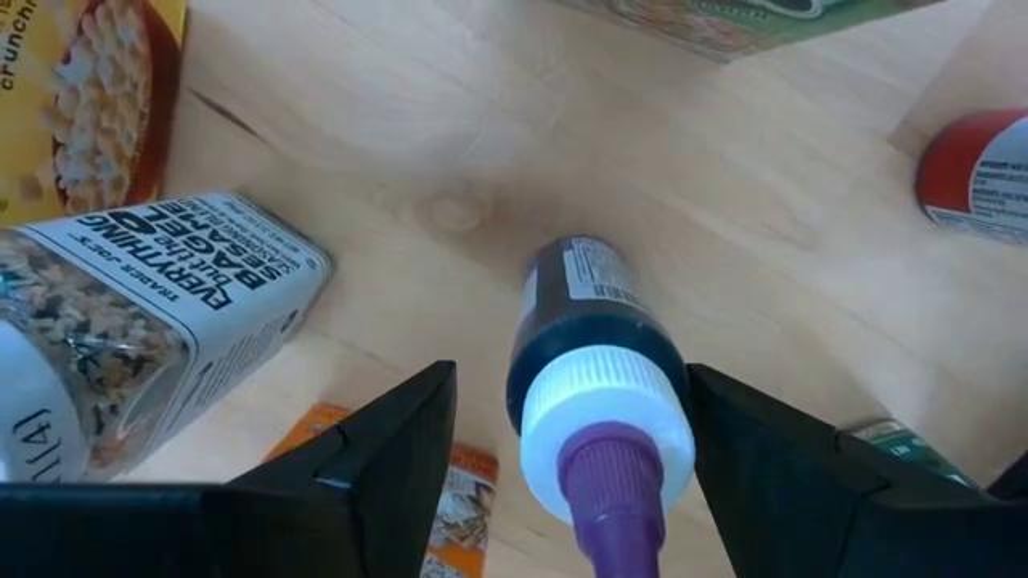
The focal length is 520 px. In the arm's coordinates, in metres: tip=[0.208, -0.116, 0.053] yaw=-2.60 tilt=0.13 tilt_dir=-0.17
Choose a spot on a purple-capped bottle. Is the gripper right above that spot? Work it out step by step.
Purple-capped bottle: at (582, 378)
Spot straight below the gripper: (566, 385)
Error right in the picture: about 0.003 m
Error up in the picture: about 0.015 m
Picture right, in the arm's axes = (cos(yaw), sin(yaw)) = (cos(-2.60), sin(-2.60)) = (-0.857, -0.516)
Picture up, in the arm's axes = (-sin(yaw), cos(yaw)) = (0.516, -0.857)
Move = error right * picture right + error up * picture up = 0.003 * (-0.857, -0.516) + 0.015 * (0.516, -0.857) = (0.005, -0.014) m
Goal = tip + move = (0.208, -0.116) + (0.005, -0.014) = (0.213, -0.130) m
Distance to move = sqrt(0.005^2 + (-0.014)^2) = 0.015 m
Lined up (within 0.02 m)? 0.015 < 0.02, so yes
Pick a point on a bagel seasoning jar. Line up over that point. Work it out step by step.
Bagel seasoning jar: at (130, 321)
Spot straight below the gripper: (566, 385)
Error right in the picture: about -0.082 m
Error up in the picture: about 0.017 m
Picture right, in the arm's axes = (cos(yaw), sin(yaw)) = (cos(-2.60), sin(-2.60)) = (-0.857, -0.516)
Picture up, in the arm's axes = (-sin(yaw), cos(yaw)) = (0.516, -0.857)
Move = error right * picture right + error up * picture up = -0.082 * (-0.857, -0.516) + 0.017 * (0.516, -0.857) = (0.079, 0.028) m
Goal = tip + move = (0.208, -0.116) + (0.079, 0.028) = (0.287, -0.088) m
Distance to move = sqrt(0.079^2 + 0.028^2) = 0.084 m
Lined up before moving (within 0.02 m)? 0.084 >= 0.02, so no
